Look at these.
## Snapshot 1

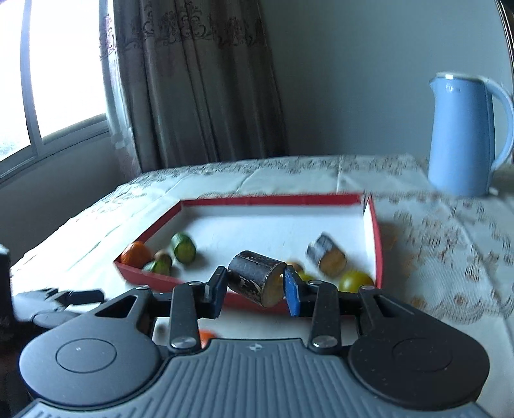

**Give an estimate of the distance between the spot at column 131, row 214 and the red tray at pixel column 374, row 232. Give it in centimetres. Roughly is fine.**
48 centimetres

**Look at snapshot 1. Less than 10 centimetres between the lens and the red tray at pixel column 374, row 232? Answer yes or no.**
No

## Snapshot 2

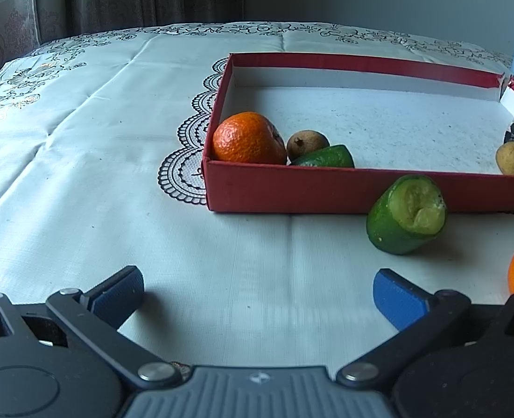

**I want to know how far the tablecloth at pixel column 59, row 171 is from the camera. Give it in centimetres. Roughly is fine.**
22 centimetres

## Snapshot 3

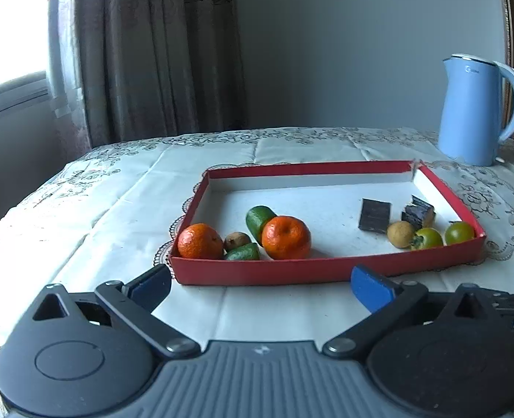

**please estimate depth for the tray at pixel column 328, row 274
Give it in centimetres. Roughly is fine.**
22 centimetres

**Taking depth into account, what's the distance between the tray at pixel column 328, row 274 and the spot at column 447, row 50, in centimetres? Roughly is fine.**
120 centimetres

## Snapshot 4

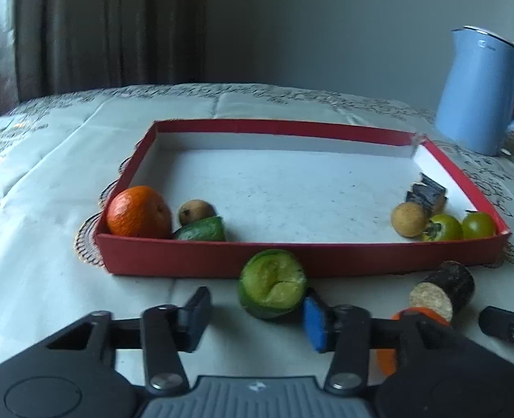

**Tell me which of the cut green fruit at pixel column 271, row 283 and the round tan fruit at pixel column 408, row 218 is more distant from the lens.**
The round tan fruit

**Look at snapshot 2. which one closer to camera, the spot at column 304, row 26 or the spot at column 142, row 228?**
The spot at column 142, row 228

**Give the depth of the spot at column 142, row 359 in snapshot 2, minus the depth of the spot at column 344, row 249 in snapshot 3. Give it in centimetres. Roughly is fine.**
-20 centimetres

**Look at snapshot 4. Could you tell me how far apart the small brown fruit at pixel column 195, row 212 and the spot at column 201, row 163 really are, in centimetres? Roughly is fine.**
11 centimetres

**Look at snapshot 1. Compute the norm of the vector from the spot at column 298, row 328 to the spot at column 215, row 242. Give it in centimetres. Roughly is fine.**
18 centimetres

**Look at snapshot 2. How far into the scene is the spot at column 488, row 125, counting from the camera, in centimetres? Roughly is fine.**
28 centimetres

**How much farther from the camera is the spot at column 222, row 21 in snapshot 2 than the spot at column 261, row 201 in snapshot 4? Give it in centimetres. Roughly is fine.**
91 centimetres

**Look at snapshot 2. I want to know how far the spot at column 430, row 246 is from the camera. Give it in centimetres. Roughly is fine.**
17 centimetres

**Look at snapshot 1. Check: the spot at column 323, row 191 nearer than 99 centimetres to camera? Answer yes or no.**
Yes

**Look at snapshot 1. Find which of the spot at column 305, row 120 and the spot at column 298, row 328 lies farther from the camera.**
The spot at column 305, row 120

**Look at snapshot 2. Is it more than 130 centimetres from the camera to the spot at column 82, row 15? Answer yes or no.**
No

